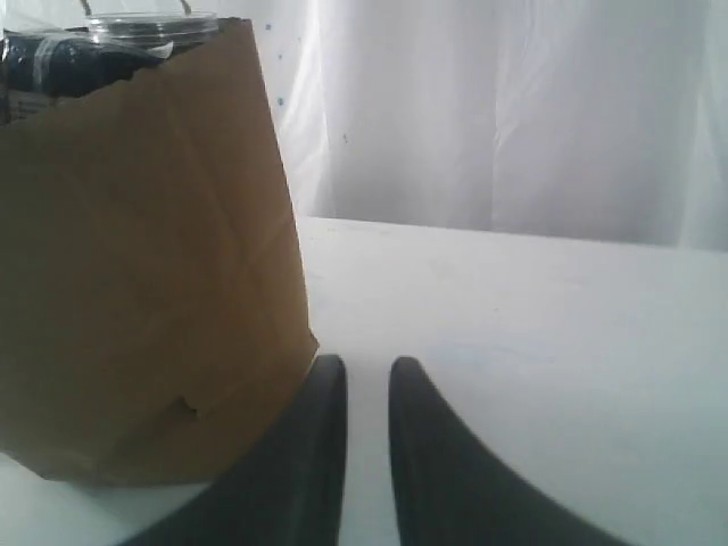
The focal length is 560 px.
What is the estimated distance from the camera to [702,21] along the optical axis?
2.157 ft

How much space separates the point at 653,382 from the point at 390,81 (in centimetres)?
50.5

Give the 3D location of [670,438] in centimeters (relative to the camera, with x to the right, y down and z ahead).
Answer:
(22.2, 13.8, 40.8)

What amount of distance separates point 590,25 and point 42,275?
660mm

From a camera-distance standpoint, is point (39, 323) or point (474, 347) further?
point (474, 347)

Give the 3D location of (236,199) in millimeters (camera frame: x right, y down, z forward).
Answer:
(-81, -31, 358)

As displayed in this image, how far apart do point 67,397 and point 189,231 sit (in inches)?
4.58

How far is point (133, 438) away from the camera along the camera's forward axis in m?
0.354

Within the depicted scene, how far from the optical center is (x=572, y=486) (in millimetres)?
368

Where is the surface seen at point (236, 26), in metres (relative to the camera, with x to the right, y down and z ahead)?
(-0.077, -0.133, 0.341)

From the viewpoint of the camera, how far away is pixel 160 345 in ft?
1.119

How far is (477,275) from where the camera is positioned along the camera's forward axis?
0.646m

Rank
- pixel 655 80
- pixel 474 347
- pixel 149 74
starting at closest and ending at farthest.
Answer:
pixel 149 74 < pixel 474 347 < pixel 655 80

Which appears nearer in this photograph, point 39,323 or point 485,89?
point 39,323

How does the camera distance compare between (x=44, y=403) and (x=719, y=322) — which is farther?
(x=719, y=322)

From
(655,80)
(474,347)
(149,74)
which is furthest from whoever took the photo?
(655,80)

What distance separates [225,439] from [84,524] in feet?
0.311

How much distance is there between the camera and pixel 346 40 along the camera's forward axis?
772 millimetres

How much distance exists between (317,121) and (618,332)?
505mm

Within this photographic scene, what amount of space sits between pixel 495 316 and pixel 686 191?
36.6cm

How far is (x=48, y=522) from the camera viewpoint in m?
0.339

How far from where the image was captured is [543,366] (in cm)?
48.7

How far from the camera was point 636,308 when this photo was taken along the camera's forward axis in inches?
22.75
